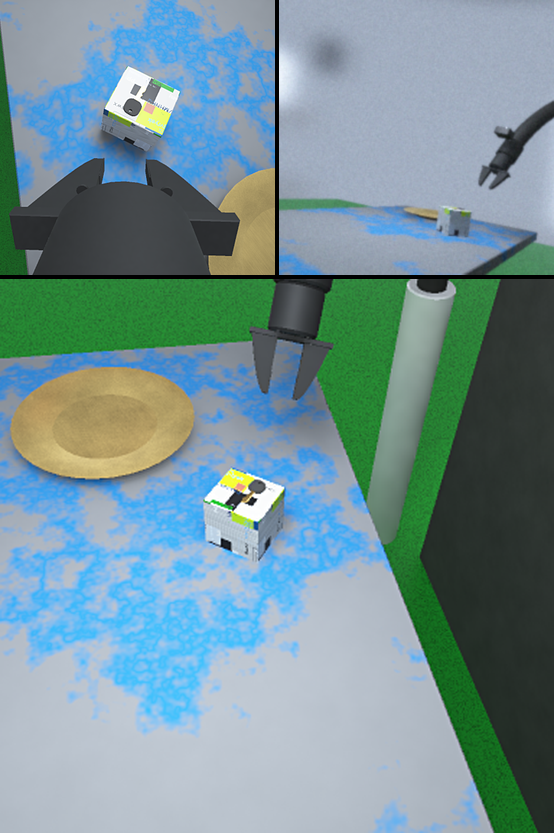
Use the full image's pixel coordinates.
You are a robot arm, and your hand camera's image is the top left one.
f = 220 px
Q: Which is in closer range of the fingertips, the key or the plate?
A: closer: the key
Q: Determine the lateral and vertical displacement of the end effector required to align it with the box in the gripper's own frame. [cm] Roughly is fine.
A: It needs 3 centimetres right and 1 centimetre up.
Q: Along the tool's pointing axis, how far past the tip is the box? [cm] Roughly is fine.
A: About 11 centimetres, forward only.
